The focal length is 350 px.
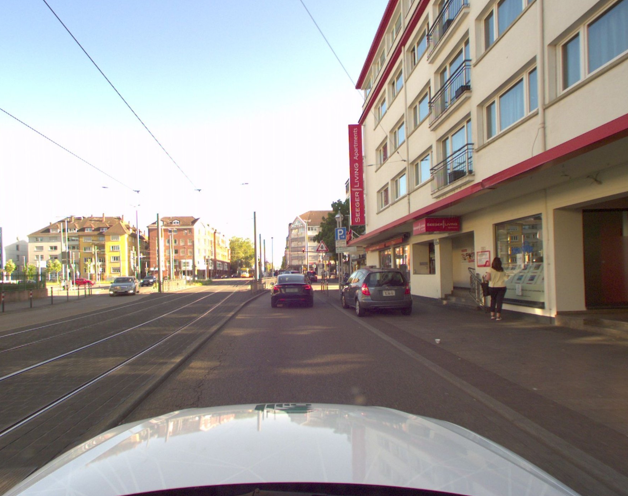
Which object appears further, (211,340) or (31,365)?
(211,340)

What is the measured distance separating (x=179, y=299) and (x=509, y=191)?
16715 mm

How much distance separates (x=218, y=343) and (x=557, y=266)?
27.2ft

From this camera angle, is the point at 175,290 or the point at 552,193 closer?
the point at 552,193

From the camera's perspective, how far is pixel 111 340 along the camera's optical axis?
24.1 feet

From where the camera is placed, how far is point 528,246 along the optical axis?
33.0ft

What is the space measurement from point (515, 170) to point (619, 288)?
187 inches

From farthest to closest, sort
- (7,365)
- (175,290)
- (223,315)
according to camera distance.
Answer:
(175,290) → (223,315) → (7,365)

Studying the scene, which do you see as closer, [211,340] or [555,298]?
[211,340]

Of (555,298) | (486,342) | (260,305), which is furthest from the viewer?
(260,305)

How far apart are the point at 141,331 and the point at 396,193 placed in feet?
54.3

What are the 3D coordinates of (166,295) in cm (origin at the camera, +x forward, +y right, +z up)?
(2357, -1064, -337)

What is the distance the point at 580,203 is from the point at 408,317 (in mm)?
4938

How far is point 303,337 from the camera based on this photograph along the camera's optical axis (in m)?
7.96

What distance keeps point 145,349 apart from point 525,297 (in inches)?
390

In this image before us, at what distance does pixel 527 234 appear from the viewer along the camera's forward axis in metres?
12.2

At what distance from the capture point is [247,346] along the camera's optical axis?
6.91 meters

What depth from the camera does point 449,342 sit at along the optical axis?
23.5 ft

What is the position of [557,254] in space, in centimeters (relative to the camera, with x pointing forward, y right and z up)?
(908, 581, -20)

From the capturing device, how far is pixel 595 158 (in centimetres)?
714

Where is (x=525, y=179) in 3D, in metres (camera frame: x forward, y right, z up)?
(8.48, 4.68, 1.48)

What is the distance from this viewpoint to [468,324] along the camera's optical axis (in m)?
9.31

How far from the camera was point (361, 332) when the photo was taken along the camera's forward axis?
8.52m
